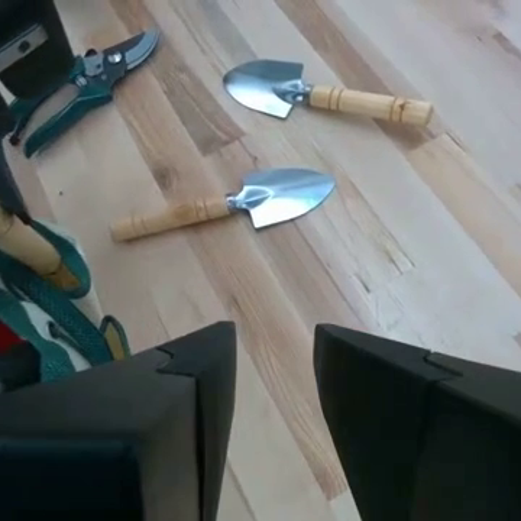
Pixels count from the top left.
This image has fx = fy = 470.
Suppose something hits the wooden handle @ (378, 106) on the side next to the silver blade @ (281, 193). Does the wooden handle move left or right in the image?
A. left
B. right
B. right
To push the wooden handle closer to the silver blade, which way in the camera image should the gripper shove it, left or right?
A. left
B. right
A. left
